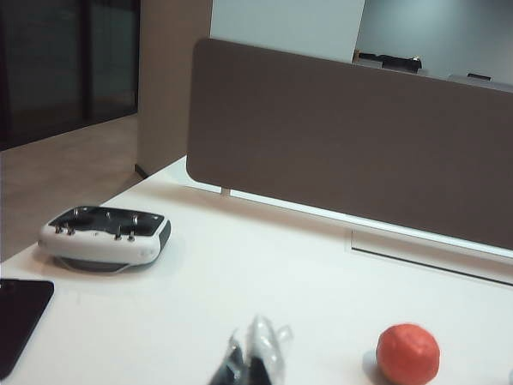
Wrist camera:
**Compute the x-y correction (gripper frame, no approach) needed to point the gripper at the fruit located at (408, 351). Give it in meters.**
right: 0.152m and down: 0.284m

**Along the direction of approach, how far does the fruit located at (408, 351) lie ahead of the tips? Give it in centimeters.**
24.9cm

